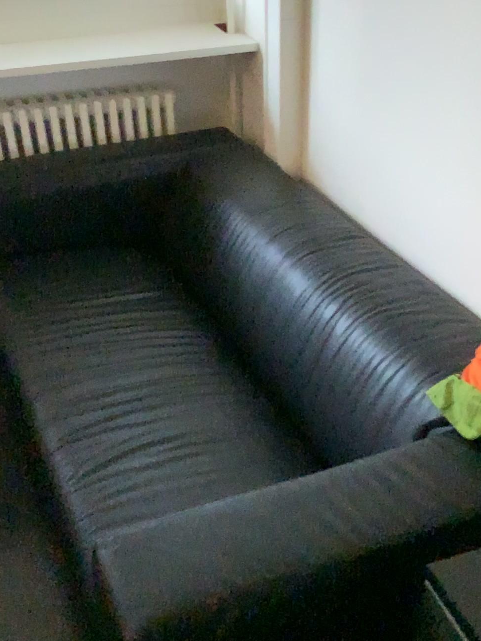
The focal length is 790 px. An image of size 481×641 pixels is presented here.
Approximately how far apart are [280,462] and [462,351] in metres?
0.43

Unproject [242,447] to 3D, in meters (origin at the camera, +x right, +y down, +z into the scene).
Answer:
(0.00, 0.26, 1.62)

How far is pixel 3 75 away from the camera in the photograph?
2.32 meters

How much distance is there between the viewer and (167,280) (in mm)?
2273

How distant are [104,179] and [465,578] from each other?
6.17 feet

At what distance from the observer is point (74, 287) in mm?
2190

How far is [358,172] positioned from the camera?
6.63ft

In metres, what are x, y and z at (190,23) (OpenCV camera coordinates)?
(-0.17, -0.99, 2.69)

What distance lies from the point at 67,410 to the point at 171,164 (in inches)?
38.9

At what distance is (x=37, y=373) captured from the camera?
1.83 meters

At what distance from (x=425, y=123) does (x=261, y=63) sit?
0.86 meters

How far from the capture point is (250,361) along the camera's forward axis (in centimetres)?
191

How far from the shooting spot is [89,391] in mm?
1759

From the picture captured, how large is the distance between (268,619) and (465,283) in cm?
87

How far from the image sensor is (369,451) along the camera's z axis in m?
1.48

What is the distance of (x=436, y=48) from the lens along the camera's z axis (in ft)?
5.21

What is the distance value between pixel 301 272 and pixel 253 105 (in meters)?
1.11

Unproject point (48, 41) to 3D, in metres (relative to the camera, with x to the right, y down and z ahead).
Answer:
(-0.60, -0.87, 2.54)
